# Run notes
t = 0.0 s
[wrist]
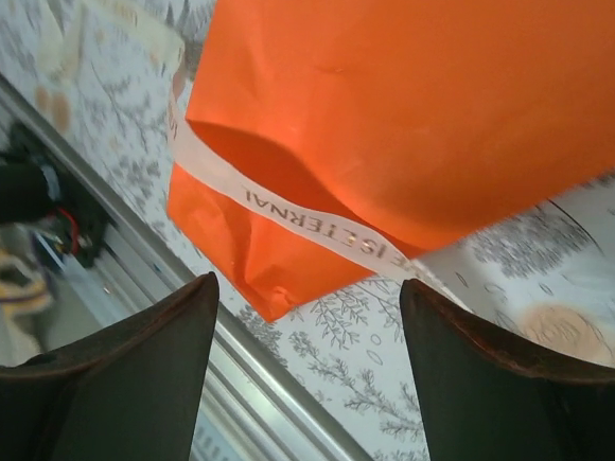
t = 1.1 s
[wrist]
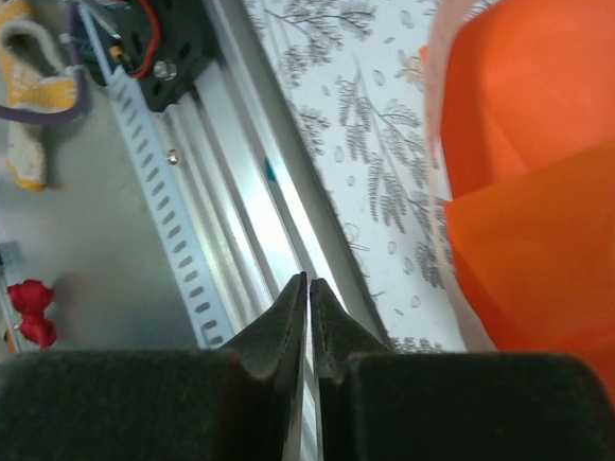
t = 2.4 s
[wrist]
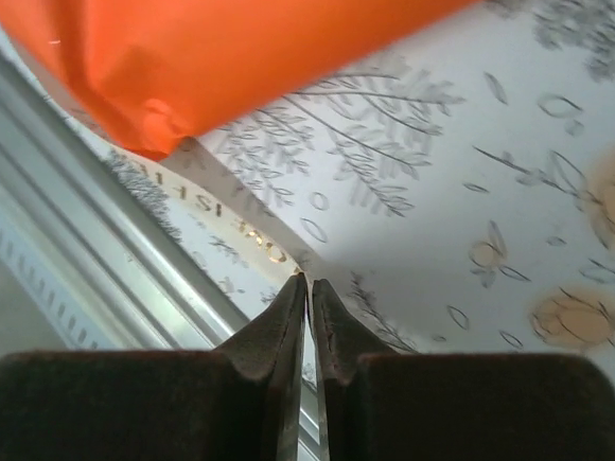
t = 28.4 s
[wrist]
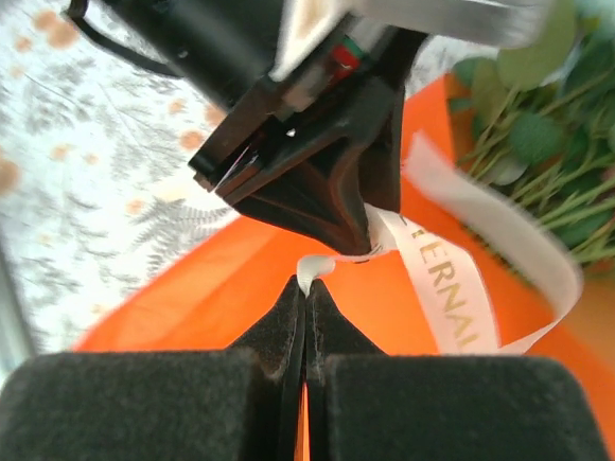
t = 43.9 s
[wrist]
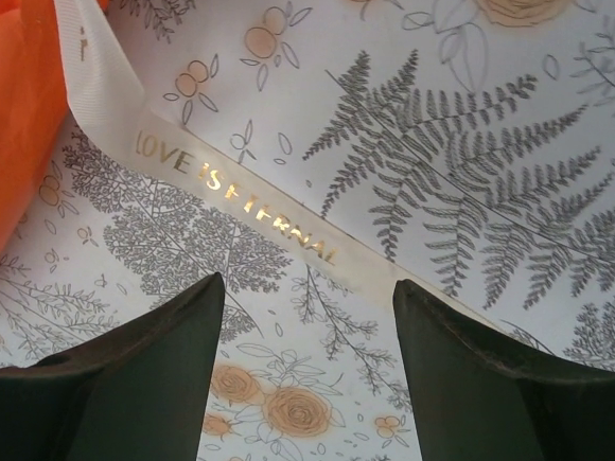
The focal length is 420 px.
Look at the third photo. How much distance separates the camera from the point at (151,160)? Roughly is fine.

The depth at the point at (151,160) is 7 inches.

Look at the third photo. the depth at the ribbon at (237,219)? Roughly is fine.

Relative to the camera, the ribbon at (237,219) sits at a depth of 7 inches.

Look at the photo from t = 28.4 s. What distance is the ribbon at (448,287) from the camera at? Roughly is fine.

The camera is separated from the ribbon at (448,287) by 6 inches.

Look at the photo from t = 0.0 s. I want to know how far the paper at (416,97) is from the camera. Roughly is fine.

The z-distance from the camera to the paper at (416,97) is 6 inches.

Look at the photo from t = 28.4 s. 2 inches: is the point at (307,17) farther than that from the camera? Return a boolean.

True

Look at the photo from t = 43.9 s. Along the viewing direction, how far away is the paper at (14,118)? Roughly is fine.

The camera is separated from the paper at (14,118) by 5 inches.

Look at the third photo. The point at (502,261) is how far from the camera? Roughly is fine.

The point at (502,261) is at a depth of 5 inches.

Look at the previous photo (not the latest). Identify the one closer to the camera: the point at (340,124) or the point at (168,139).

Comparing the point at (340,124) and the point at (168,139), the smaller distance from the camera belongs to the point at (340,124).

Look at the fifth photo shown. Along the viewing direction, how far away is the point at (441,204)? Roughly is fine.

Looking through the camera, the point at (441,204) is about 7 inches away.

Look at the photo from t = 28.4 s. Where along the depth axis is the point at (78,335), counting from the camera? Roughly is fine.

The depth at the point at (78,335) is 14 inches.

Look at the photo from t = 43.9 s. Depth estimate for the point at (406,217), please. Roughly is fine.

The depth at the point at (406,217) is 7 inches.

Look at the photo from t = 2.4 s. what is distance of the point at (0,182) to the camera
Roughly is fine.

In camera coordinates, the point at (0,182) has a depth of 10 inches.

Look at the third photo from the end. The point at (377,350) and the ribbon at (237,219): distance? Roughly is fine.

The point at (377,350) and the ribbon at (237,219) are 4 inches apart.

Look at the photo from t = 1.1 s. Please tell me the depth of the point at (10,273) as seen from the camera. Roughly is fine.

The camera is separated from the point at (10,273) by 21 inches.

